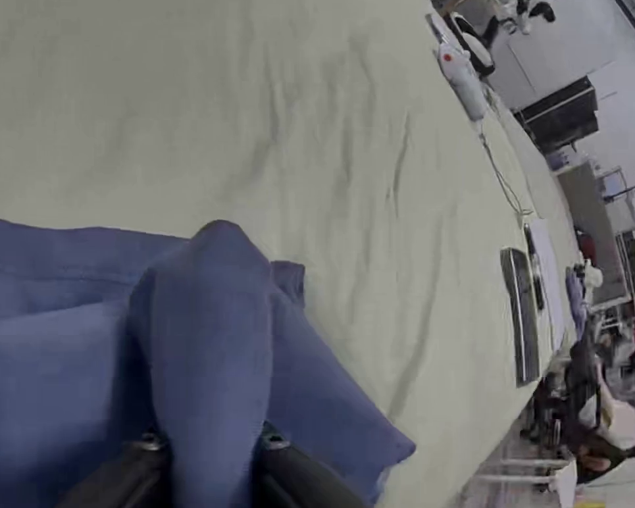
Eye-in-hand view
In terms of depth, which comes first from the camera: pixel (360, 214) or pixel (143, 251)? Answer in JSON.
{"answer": "pixel (143, 251)"}
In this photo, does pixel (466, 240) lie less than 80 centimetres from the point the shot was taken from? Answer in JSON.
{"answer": true}
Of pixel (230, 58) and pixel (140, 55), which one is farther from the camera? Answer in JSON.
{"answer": "pixel (230, 58)"}
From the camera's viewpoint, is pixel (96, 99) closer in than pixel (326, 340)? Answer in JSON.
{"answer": true}
